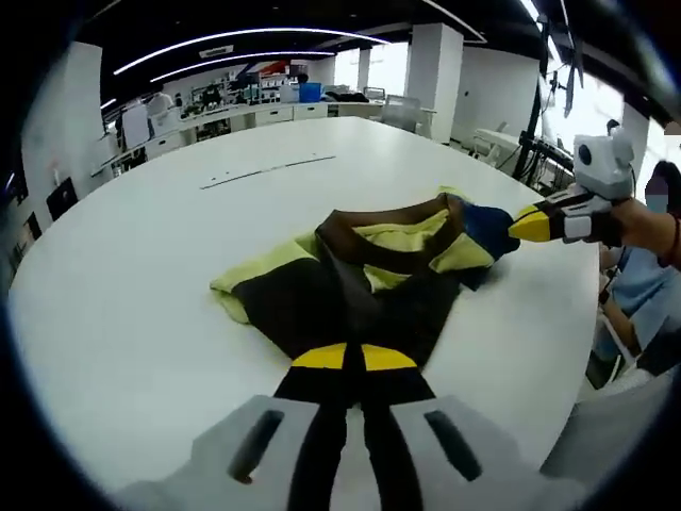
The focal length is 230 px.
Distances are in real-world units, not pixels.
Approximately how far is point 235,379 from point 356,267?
0.122 metres

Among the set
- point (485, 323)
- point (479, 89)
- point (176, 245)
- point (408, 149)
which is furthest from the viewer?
point (479, 89)

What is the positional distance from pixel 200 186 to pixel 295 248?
34.3 centimetres

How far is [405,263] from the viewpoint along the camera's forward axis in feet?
0.589

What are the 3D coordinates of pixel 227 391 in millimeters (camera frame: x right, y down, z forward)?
(-84, 95, 114)

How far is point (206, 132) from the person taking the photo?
10.158 ft

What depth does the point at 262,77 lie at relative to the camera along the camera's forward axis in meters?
3.833

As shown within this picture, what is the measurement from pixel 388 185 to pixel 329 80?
22.032ft

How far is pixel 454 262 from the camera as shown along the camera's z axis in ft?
0.631

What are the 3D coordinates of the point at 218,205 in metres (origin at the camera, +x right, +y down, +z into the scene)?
(-0.200, -0.069, 0.295)

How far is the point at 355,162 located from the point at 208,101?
18.429 ft

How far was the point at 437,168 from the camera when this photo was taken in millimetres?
453

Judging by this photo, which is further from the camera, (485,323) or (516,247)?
(516,247)

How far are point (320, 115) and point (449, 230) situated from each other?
7.964 feet

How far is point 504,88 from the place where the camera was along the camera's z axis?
2.615m

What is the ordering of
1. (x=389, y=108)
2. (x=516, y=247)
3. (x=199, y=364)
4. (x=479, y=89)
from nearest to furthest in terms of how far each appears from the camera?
(x=199, y=364), (x=516, y=247), (x=389, y=108), (x=479, y=89)

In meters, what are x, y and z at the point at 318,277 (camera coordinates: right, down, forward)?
(-0.019, 0.016, 0.135)

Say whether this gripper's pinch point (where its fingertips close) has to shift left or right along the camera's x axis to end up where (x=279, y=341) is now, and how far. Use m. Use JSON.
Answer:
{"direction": "left", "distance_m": 0.040}

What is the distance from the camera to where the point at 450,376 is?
5.13 inches

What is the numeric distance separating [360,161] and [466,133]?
187.41 inches

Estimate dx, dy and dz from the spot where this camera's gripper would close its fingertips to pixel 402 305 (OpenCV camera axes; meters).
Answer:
(0.039, -0.013, 0.029)

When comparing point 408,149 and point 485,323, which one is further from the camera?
point 408,149

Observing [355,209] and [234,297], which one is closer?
[234,297]

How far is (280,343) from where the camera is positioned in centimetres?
12.3

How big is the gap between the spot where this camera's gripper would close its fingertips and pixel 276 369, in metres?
0.056

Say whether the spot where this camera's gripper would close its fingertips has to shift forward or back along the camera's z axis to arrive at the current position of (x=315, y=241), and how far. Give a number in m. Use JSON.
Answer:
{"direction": "forward", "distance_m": 0.050}

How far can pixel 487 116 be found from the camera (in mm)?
3229
